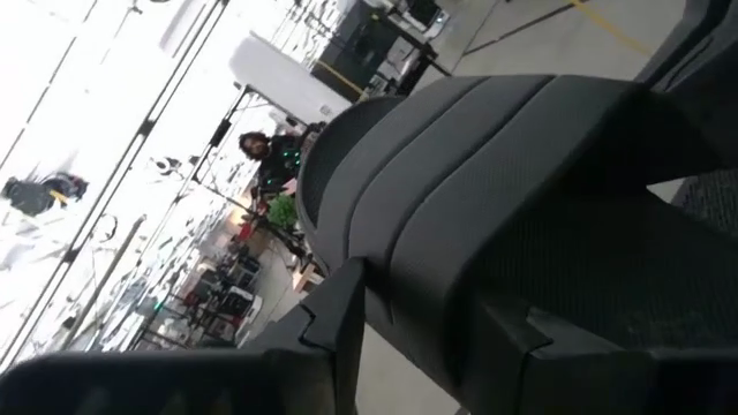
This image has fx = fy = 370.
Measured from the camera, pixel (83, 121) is 281 centimeters away.
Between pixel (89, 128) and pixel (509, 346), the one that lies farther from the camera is pixel (89, 128).
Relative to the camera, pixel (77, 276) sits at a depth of 319 centimeters.
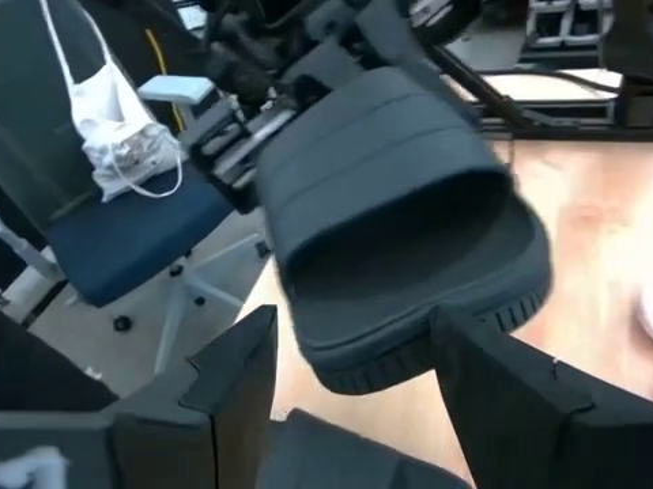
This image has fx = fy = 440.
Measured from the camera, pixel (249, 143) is 22 centimeters away.
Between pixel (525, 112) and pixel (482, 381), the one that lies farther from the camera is pixel (525, 112).
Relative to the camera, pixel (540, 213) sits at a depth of 57 centimeters.
